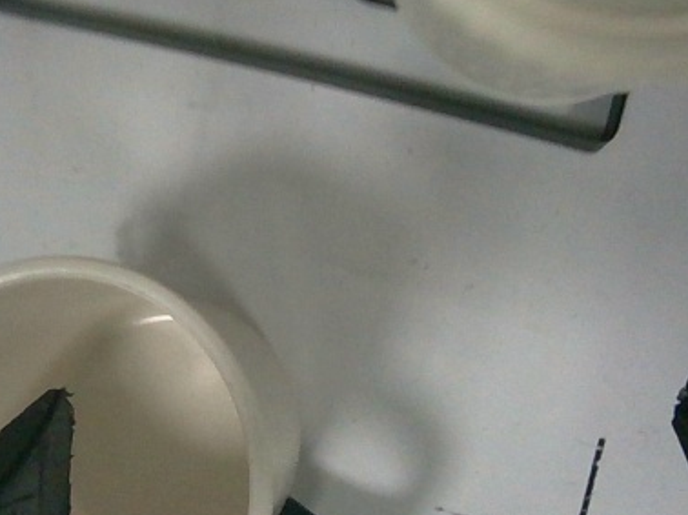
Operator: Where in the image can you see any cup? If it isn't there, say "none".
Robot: x=150, y=468
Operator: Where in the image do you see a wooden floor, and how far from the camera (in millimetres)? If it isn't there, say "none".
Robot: none
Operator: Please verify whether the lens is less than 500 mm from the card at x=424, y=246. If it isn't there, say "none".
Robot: none
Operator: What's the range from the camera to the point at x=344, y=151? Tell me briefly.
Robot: Maybe 240 mm.
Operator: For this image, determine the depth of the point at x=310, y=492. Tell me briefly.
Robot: 230 mm, roughly.
